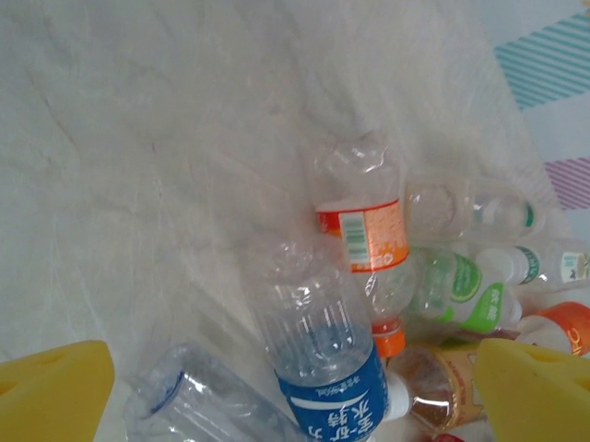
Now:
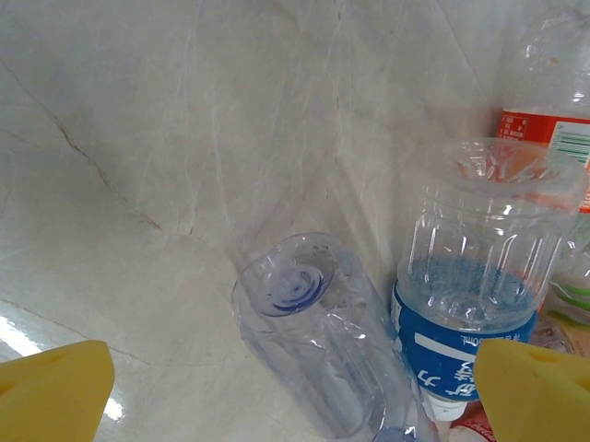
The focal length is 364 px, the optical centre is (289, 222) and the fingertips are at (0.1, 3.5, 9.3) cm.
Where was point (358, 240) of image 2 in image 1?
[233, 335]
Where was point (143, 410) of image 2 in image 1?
out of view
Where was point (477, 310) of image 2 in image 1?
[315, 368]
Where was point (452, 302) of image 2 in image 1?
[298, 366]
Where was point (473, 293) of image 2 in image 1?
[304, 356]
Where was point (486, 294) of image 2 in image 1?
[313, 353]
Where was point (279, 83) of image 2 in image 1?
[128, 250]
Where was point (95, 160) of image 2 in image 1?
out of view
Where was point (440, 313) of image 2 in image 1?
[295, 377]
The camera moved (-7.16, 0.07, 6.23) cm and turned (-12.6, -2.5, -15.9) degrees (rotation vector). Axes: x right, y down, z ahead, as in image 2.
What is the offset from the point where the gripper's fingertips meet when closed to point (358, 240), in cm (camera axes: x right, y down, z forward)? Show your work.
Same point in image 1: (233, 335)
Lens distortion: small
Corrected for the turn = (233, 335) rotated by (12.6, 2.5, 15.9) degrees = (234, 236)
Shift in x = 234 - 358 = -124 px
Pixels from centre = 234 - 289 = -55 px
Depth = (focal length · move right - pixels from centre · move ahead) / shift = (364 · (-7.16) - (-55) · 6.23) / (-124) = (-2606.24 - (-342.65)) / (-124) = -2263.59 / (-124) = 18.3 cm
Right of the camera = (x - centre x) · depth / focal length = (358 - 289) · 18.3 / 364 = 3.5 cm
Down from the camera = (y - centre y) · depth / focal length = (240 - 222) · 18.3 / 364 = 0.9 cm
From the fingertips = (right, down, depth) - fingertips = (3.5, 0.9, 18.3) - (0.1, 3.5, 9.3) = (3.4, -2.6, 9.0) cm
If I closed now, would that point be between the fingertips? no
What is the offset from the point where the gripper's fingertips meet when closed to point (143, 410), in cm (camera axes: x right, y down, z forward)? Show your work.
Same point in image 1: out of view, so can't triangulate
Estimated depth ≈ 15.3 cm
Right of the camera = (x - centre x) · depth / focal length = (143 - 289) · 15.3 / 364 = -6.1 cm
Down from the camera = (y - centre y) · depth / focal length = (410 - 222) · 15.3 / 364 = 7.9 cm
From the fingertips = (right, down, depth) - fingertips = (-6.1, 7.9, 15.3) - (0.1, 3.5, 9.3) = (-6.2, 4.4, 6.0) cm
If I closed now, would that point be between the fingertips? no
